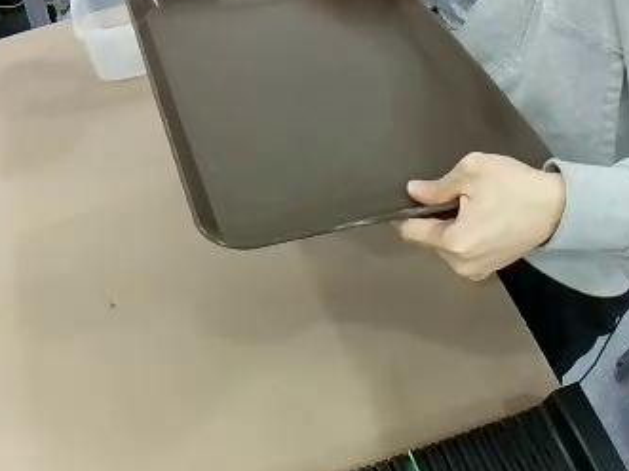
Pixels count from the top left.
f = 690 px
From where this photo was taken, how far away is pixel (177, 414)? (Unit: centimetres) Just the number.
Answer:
62.4
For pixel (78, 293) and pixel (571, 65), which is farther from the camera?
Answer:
pixel (78, 293)
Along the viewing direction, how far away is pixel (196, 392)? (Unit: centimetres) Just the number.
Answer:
64.0
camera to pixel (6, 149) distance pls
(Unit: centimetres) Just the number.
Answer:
87.4
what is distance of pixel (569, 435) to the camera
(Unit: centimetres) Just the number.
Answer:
57.8
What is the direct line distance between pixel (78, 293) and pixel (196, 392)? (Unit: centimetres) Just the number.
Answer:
18.8
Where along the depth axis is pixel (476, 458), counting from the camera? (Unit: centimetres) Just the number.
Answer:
57.6
